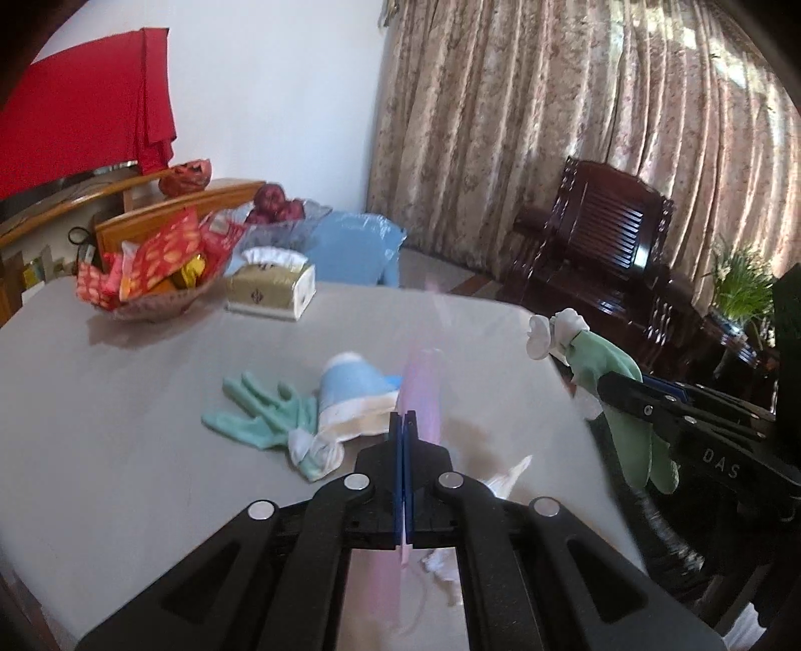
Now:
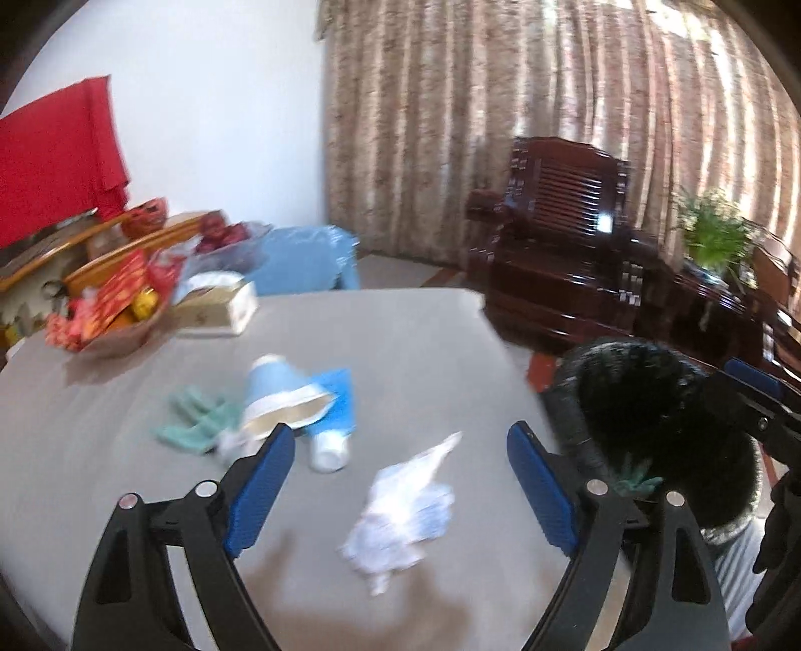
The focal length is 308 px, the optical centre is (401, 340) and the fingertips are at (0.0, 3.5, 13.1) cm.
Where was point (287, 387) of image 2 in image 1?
[373, 392]
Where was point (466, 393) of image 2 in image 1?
[529, 416]
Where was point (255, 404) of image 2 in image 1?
[339, 406]
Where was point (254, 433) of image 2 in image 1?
[336, 437]
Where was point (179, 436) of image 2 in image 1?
[238, 428]
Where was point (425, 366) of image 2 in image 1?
[494, 383]
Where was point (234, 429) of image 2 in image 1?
[310, 430]
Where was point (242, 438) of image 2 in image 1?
[320, 441]
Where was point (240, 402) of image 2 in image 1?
[312, 399]
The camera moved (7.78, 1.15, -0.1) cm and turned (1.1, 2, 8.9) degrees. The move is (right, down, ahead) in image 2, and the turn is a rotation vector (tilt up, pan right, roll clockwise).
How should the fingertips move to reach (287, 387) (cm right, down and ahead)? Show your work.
Match in image 1: (373, 392)
Lens distortion: too large to triangulate
Depth by eye: about 26.5 cm
Right of the camera: about -10.3 cm
Down from the camera: about 4.3 cm
Offset = (right, down, depth) - fingertips = (-10.3, 4.3, 26.5) - (0.0, 3.5, 13.1) = (-10.3, 0.8, 13.4) cm
Would the fingertips close on that exact spot? no
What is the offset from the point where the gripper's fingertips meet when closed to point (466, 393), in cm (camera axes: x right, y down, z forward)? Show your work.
Match in image 1: (529, 416)
Lens distortion: too large to triangulate
Depth by eye: about 32.7 cm
Right of the camera: about 7.1 cm
Down from the camera: about 5.8 cm
Offset = (right, down, depth) - fingertips = (7.1, 5.8, 32.7) - (0.0, 3.5, 13.1) = (7.1, 2.3, 19.6) cm
Would the fingertips close on that exact spot? no
